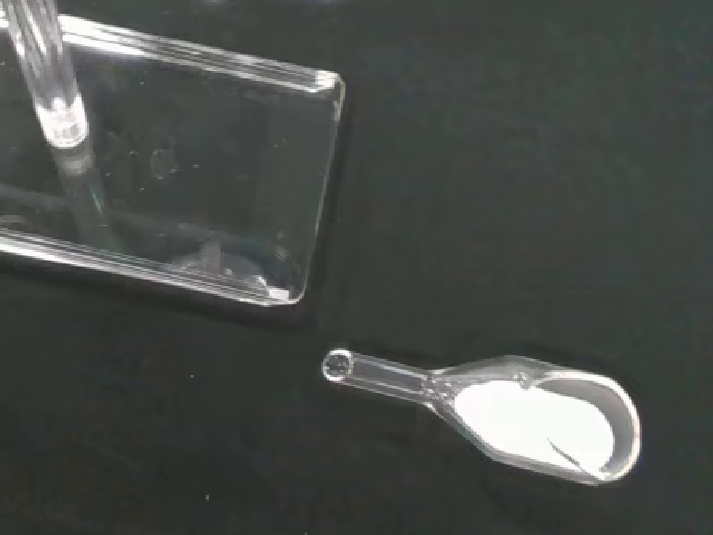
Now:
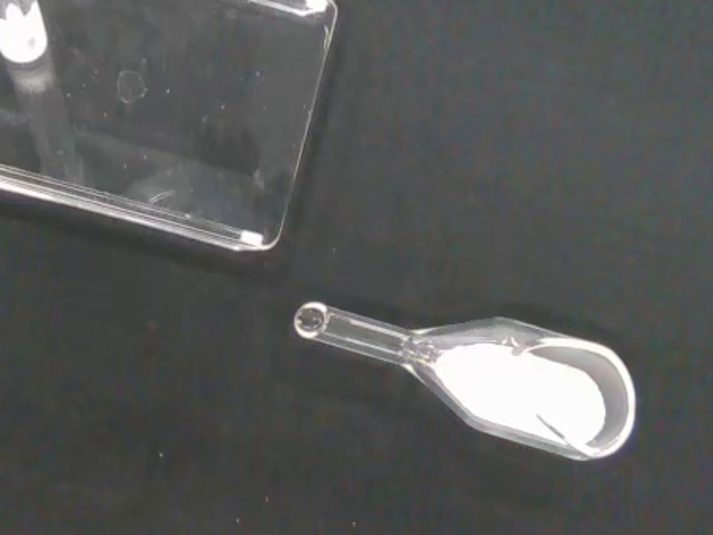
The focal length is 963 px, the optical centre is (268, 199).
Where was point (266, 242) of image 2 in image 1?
[292, 297]
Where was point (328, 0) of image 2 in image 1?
[335, 78]
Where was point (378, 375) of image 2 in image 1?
[402, 414]
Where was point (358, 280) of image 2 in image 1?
[377, 328]
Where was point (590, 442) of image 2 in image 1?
[602, 467]
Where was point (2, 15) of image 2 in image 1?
[48, 106]
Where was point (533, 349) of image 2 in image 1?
[542, 382]
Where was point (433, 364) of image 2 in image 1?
[452, 402]
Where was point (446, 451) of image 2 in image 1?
[469, 483]
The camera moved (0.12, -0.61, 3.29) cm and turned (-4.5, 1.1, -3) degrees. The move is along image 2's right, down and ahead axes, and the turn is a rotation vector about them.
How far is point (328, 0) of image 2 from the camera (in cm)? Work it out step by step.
Same point in image 1: (335, 78)
Lens distortion: small
With the camera's turn undone = (335, 78) rotated by (4.5, -1.1, 3) degrees = (325, 4)
Shift in y = 4 − 0 = 4 px, too small to triangulate
Depth ≈ 34.6 cm
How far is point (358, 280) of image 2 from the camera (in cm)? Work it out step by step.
Same point in image 1: (377, 328)
Lens distortion: small
With the camera's turn undone = (377, 328) rotated by (4.5, -1.1, 3) degrees = (353, 256)
Shift in y = 256 − 280 = -24 px
Pixels from centre = 256 − 199 = 57 px
Depth = (focal length × move down − pixels from centre × move ahead) / shift = (963 × (-0.61) − 57 × 3.29) / (-24) = (-587.43 − 187.53) / (-24) = -774.96 / (-24) = 32.3 cm
